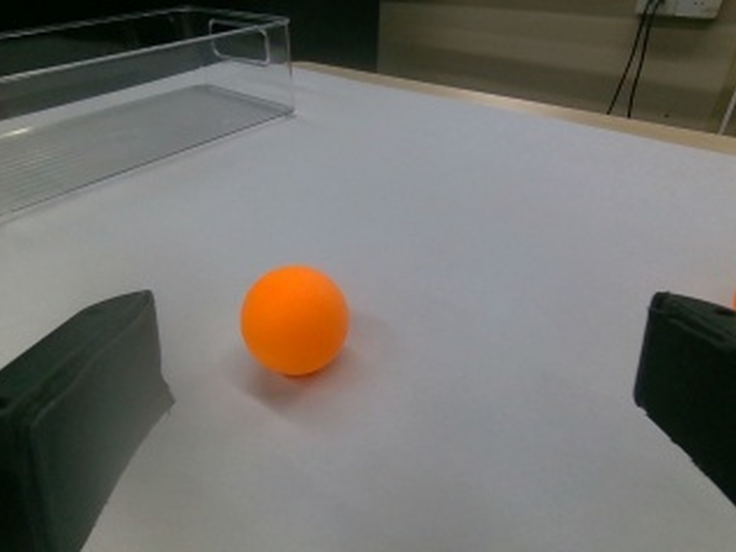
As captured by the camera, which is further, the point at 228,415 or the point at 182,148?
the point at 182,148

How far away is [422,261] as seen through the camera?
0.808 ft

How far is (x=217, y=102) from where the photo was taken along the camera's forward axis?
0.37 m

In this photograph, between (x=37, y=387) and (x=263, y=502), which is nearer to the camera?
(x=37, y=387)

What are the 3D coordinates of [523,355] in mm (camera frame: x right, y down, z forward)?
(59, 30, 192)

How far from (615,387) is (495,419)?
0.151 ft

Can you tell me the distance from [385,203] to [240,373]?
0.14 metres

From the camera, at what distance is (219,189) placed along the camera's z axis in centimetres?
32.0

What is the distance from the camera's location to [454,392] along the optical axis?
17.9cm

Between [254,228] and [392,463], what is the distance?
0.17 m

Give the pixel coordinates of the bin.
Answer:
[81,104]

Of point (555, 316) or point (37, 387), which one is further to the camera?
point (555, 316)

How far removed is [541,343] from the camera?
19.7 centimetres

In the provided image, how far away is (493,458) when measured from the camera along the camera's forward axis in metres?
0.16

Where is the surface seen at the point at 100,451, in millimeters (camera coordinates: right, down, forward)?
(-37, 24, 68)

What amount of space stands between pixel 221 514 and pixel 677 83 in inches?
57.93

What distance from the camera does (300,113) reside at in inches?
17.22

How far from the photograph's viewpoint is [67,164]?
1.014ft
